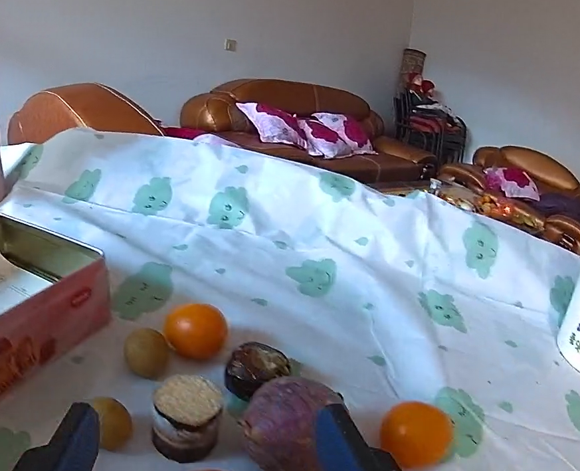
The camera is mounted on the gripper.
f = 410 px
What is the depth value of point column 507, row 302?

39.0 cm

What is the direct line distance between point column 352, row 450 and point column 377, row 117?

409.7 cm

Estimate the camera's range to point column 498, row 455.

19.9 cm

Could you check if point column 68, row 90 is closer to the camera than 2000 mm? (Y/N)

Y

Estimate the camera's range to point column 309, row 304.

31.7 cm

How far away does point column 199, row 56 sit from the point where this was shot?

269.9 cm

